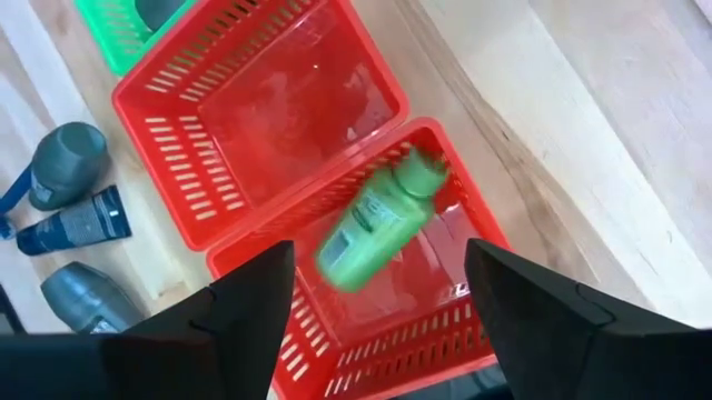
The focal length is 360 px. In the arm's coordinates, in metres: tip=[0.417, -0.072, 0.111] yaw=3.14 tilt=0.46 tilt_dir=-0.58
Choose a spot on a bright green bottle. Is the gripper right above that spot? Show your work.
Bright green bottle: at (377, 227)
Spot straight below the gripper: (446, 209)
Offset right in the picture ≈ -0.029 m
Offset up in the picture ≈ -0.005 m
Picture right, in the arm's axes = (cos(yaw), sin(yaw)) = (cos(3.14), sin(3.14)) = (-1.000, 0.002)
Picture up, in the arm's axes = (-sin(yaw), cos(yaw)) = (-0.002, -1.000)
Move = offset right * picture right + offset up * picture up = -0.029 * (-1.000, 0.002) + (-0.005) * (-0.002, -1.000) = (0.029, 0.005) m
Goal = tip + move = (0.417, -0.072) + (0.029, 0.005) = (0.446, -0.067) m
Length of the move = sqrt(0.029^2 + 0.005^2) = 0.029 m
Lined up (within 0.02 m)? 0.029 >= 0.02, so no
